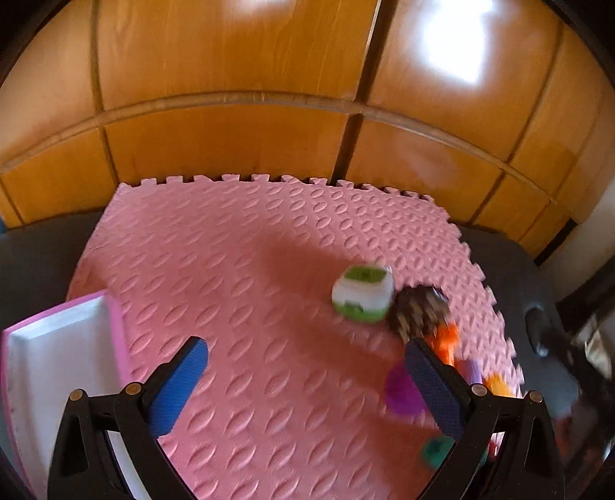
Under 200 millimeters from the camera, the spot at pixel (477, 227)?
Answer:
no
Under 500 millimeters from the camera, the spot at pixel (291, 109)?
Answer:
yes
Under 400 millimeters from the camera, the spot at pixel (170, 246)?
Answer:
yes
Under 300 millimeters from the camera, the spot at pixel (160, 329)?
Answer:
yes
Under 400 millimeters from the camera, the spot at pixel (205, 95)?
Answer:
yes
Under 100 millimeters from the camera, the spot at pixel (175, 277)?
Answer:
no
